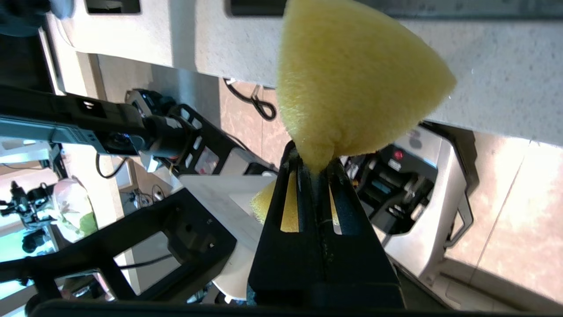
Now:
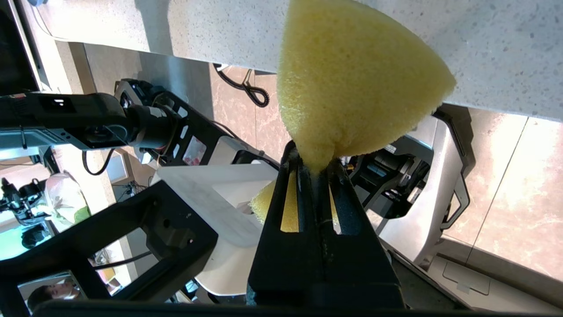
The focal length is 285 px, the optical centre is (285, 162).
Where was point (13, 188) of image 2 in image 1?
[22, 191]
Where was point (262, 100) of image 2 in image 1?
[269, 114]
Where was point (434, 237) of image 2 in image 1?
[437, 256]
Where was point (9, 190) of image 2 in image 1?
[18, 194]
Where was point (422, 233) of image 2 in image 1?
[425, 250]
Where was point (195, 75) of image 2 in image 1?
[204, 87]
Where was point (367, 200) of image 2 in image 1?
[371, 215]
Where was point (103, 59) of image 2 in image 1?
[115, 69]
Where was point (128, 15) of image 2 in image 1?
[151, 31]
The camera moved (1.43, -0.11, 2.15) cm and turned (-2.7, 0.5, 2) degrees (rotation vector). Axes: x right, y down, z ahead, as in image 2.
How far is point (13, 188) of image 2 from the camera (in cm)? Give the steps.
Same point in image 1: (22, 191)
Lens distortion: small
Without the rotation = (22, 191) rotated by (2.7, -0.5, -2) degrees = (19, 187)
Disparity in x = 19 − 13 = 6 px, too small to triangulate
Depth by eye ≈ 162.8 cm
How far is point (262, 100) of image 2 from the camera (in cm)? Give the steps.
Same point in image 1: (269, 114)
Lens distortion: small
Without the rotation = (269, 114) rotated by (2.7, -0.5, -2) degrees = (264, 101)
Disparity in x = 264 − 262 = 2 px, too small to triangulate
Depth by eye ≈ 169.1 cm
